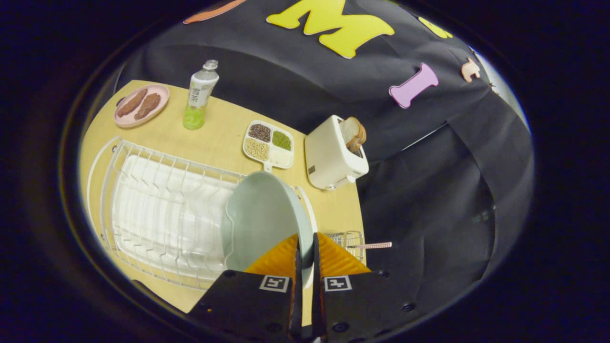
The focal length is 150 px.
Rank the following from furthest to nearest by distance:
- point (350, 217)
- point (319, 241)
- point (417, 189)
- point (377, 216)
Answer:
point (377, 216) > point (417, 189) > point (350, 217) > point (319, 241)

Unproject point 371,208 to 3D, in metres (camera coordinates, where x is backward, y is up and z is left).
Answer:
(-0.891, -0.241, -0.390)

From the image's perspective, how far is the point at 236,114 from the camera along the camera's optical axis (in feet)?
1.55

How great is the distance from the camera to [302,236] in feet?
0.40

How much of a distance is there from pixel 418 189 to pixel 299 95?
0.80 metres

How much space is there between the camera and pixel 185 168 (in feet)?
0.87

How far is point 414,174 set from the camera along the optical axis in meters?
0.74

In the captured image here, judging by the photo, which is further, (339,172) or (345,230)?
(345,230)

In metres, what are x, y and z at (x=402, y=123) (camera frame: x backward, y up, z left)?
(-0.653, 0.310, -0.491)

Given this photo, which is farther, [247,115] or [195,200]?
[247,115]

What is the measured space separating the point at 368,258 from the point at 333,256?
2.979 ft

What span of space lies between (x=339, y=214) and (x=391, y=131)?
1.869 ft

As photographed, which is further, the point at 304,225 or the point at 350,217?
the point at 350,217

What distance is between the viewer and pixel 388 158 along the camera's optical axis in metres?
0.90

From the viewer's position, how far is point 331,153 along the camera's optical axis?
1.486 feet

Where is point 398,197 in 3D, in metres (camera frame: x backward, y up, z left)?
(-0.779, -0.149, -0.516)

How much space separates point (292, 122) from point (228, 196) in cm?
47.2

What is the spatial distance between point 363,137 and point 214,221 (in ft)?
1.55

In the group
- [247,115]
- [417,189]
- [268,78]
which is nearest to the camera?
[268,78]

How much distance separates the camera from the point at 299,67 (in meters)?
0.40

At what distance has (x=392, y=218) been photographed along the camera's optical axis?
2.479 ft

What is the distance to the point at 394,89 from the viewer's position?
48.3 centimetres

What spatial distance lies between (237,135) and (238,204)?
11.63 inches
